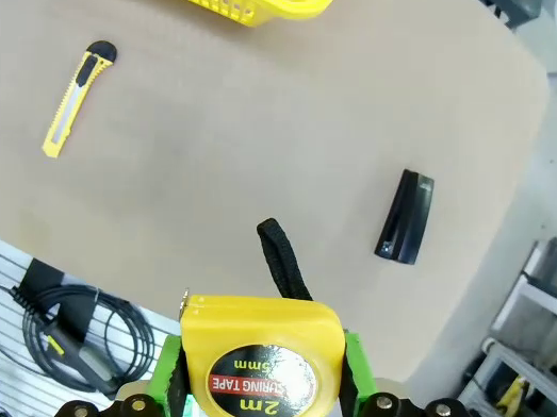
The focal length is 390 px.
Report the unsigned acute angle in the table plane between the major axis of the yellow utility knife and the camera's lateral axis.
55°.
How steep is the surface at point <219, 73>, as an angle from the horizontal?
0°.
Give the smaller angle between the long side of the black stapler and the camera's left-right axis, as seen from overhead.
72°.
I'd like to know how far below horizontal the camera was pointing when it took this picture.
74°.
